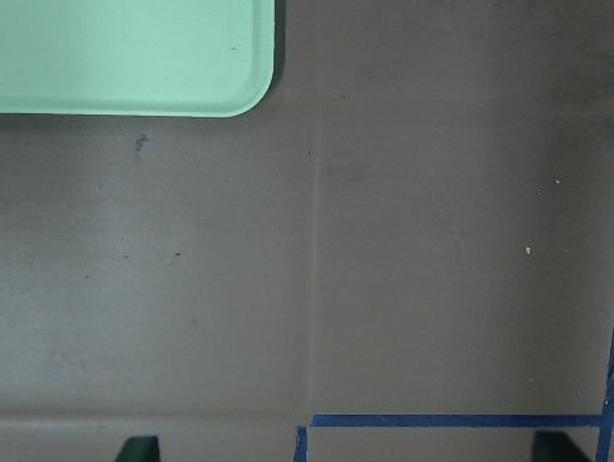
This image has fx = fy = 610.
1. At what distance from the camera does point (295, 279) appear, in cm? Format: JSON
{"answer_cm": 44.4}
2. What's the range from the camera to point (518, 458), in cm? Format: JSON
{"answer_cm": 48.0}
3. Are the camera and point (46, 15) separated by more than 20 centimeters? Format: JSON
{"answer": true}
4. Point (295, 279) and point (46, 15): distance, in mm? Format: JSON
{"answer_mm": 245}
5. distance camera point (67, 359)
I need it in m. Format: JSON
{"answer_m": 0.448}
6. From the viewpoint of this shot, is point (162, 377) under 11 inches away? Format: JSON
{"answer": false}
